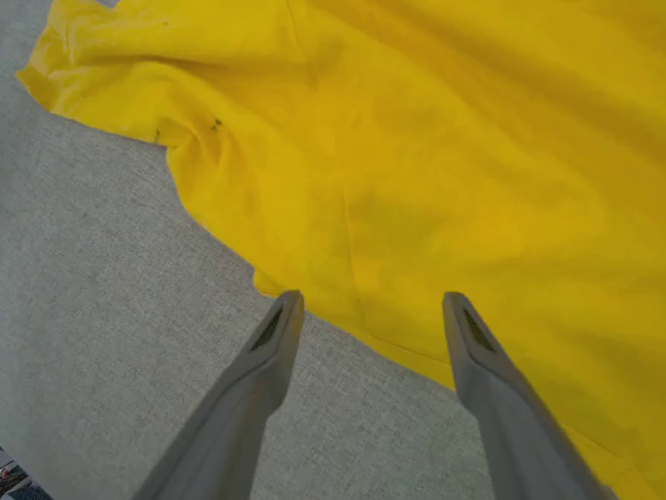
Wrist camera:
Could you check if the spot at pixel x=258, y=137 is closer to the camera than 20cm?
Yes.

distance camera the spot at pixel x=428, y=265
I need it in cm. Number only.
13.5

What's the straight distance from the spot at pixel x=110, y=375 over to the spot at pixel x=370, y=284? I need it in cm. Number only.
13.2

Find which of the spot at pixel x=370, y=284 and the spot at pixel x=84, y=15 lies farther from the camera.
spot at pixel x=84, y=15

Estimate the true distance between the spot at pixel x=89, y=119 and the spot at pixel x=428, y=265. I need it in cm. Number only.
17.6

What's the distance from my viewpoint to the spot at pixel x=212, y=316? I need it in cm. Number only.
16.4

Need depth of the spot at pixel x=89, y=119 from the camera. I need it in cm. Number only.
18.7

